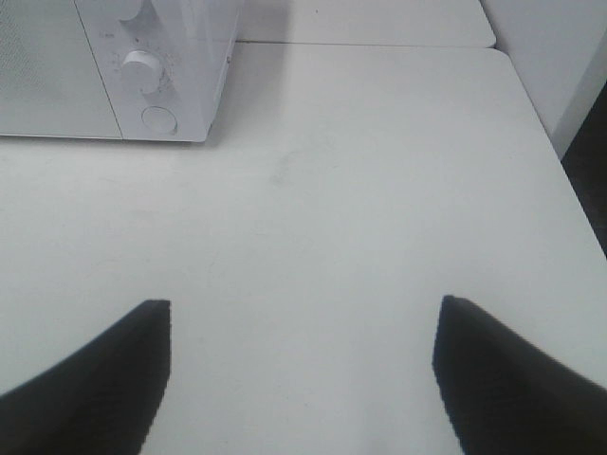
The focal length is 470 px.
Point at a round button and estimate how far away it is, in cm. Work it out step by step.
Pixel: (158, 118)
Edge pixels: (142, 118), (175, 121)
Size in pixels = sqrt((175 - 142)^2 + (121 - 118)^2) = 33 px
True size: about 3.5 cm
Distance = focal length * true size / size in pixels = 470 * 3.5 / 33 = 49.8 cm
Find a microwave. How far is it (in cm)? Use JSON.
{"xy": [93, 68], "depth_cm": 46.2}
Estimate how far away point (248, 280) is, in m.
0.427
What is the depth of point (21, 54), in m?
0.454
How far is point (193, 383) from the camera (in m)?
0.367
